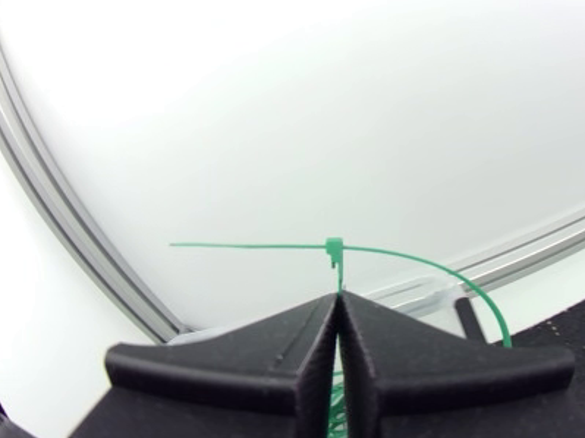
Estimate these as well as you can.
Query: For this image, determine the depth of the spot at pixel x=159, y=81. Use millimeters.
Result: 286mm
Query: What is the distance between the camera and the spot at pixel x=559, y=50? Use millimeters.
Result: 235mm
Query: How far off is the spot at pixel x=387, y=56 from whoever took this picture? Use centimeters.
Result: 26.6cm
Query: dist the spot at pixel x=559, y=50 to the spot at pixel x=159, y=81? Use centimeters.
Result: 41.7cm
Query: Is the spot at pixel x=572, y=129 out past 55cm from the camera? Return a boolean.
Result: false
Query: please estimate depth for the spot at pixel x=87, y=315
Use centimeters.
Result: 36.6cm
